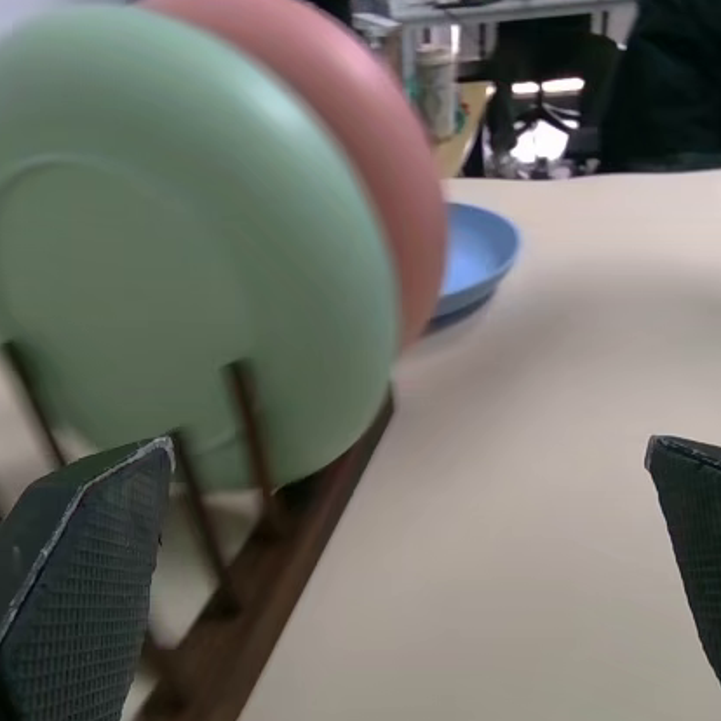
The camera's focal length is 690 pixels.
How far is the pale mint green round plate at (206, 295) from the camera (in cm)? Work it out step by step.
True size ≈ 17.5 cm
Endpoints: (2, 41), (335, 455)
Apparent size = sqrt((335 - 2)^2 + (455 - 41)^2) = 531 px
Distance = focal length * true size / apparent size = 690 * 17.5 / 531 = 22.7 cm
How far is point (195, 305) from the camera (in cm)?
22.8
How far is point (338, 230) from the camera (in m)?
0.206
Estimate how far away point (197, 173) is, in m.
0.200
